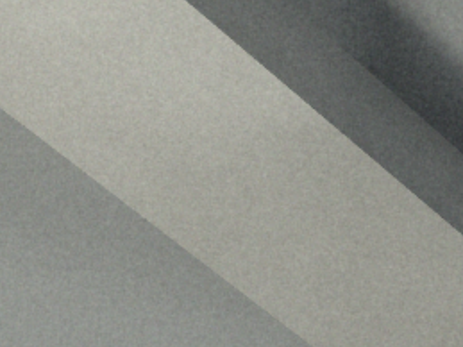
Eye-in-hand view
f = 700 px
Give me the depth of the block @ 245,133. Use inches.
Roughly 5.9 in from the viewpoint.
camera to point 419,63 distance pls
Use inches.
The camera is 7.5 in from point 419,63.
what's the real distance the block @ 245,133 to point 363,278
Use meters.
Close to 0.047 m.
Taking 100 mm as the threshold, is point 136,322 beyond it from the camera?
Yes.
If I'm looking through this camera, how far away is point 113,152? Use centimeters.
The camera is 15.6 cm from point 113,152.
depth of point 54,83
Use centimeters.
About 14.7 cm from the camera.
